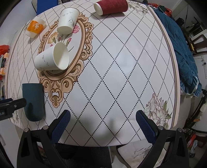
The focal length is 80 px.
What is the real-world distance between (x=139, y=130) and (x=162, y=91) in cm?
14.8

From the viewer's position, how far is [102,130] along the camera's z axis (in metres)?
0.20

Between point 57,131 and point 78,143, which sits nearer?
point 57,131

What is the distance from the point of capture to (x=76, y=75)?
0.670 feet

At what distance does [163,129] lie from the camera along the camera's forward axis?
57 millimetres

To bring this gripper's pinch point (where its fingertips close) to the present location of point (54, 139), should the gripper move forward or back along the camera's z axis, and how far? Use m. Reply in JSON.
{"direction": "back", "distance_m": 0.072}

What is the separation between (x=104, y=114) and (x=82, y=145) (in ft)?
0.42

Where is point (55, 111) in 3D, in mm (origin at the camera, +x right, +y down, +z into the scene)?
(-140, 69, 199)

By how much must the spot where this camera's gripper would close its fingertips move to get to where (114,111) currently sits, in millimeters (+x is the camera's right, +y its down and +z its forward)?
(30, 26, 74)

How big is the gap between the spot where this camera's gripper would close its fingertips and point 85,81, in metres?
0.10

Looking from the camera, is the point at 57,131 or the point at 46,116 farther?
the point at 46,116

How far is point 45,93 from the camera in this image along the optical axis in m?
0.20

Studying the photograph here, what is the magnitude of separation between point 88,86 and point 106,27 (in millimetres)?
204

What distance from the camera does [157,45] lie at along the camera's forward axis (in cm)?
21.4

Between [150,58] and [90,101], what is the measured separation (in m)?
0.23

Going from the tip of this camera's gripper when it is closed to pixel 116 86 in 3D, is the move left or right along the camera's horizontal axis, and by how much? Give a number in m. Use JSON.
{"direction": "right", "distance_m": 0.035}

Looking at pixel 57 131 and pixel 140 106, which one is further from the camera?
pixel 140 106

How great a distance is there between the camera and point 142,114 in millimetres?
93

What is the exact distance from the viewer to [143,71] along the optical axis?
0.21 meters

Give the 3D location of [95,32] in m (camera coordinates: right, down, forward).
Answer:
(-0.024, -0.177, 0.209)

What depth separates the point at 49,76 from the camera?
202 mm

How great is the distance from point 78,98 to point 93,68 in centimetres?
8.8

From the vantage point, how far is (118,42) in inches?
8.27

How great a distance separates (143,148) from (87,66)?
0.77 m

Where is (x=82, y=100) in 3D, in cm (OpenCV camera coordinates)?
(-5.2, 3.2, 20.2)
